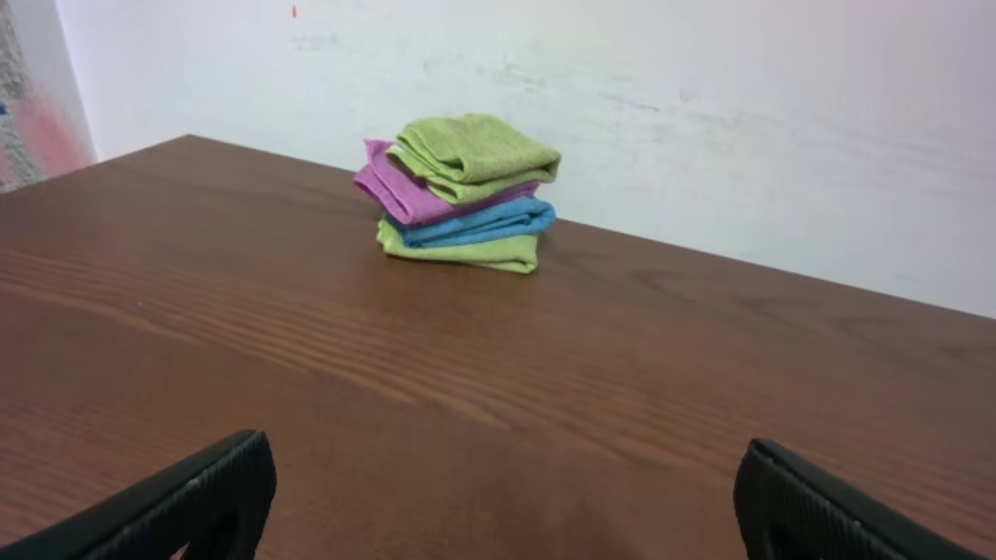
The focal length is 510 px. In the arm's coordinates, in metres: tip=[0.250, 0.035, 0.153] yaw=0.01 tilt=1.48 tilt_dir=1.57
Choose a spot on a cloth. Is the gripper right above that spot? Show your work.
Cloth: at (399, 192)
Spot straight below the gripper: below the picture
Gap right in the picture: about -0.079 m
Gap up in the picture: about 0.361 m
Picture right, in the arm's axes = (cos(yaw), sin(yaw)) = (cos(0.01), sin(0.01)) = (1.000, 0.010)
Picture up, in the arm's axes = (-sin(yaw), cos(yaw)) = (-0.010, 1.000)
Move = gap right * picture right + gap up * picture up = -0.079 * (1.000, 0.010) + 0.361 * (-0.010, 1.000) = (-0.083, 0.360) m
Target = tip + move = (0.250, 0.035) + (-0.083, 0.360) = (0.167, 0.395) m
Distance to move = sqrt((-0.083)^2 + 0.360^2) = 0.369 m
Lined up (within 0.02 m)? 0.369 >= 0.02, so no
